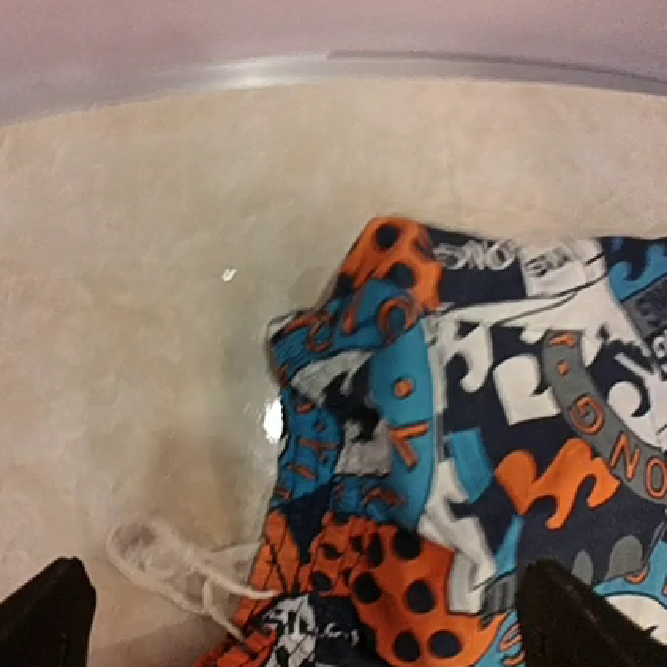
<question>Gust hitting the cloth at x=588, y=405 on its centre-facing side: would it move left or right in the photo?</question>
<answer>right</answer>
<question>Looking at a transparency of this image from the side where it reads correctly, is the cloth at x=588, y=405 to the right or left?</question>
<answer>right</answer>
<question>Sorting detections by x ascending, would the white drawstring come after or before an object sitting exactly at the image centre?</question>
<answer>before</answer>
